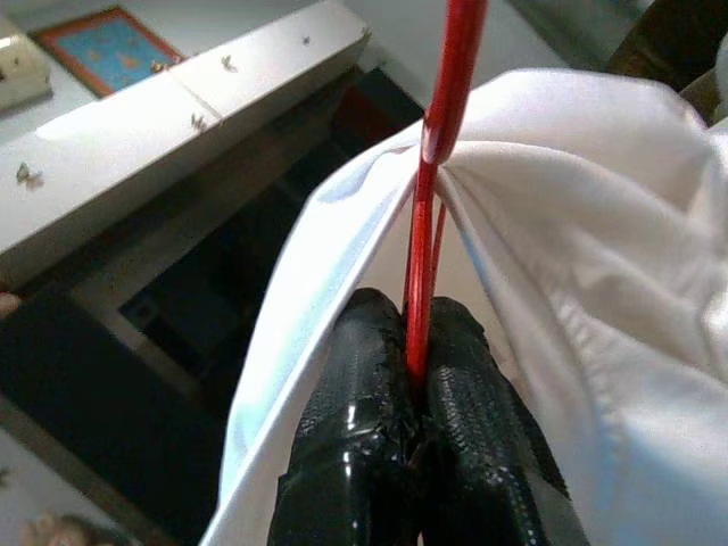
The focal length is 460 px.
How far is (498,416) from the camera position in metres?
0.06

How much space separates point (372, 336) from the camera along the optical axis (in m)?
0.07

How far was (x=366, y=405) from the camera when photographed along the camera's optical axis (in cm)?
6.0

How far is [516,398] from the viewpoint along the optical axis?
6.6cm

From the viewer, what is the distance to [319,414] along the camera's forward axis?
63 mm

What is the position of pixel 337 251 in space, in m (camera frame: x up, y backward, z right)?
(0.004, -0.100, -0.006)

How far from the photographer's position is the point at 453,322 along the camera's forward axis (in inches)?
3.06

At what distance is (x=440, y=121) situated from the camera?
0.07m

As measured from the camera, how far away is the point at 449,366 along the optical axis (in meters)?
0.07

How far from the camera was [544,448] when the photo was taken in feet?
0.20

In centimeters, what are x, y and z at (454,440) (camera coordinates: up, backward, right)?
(-2.2, -5.9, 1.2)
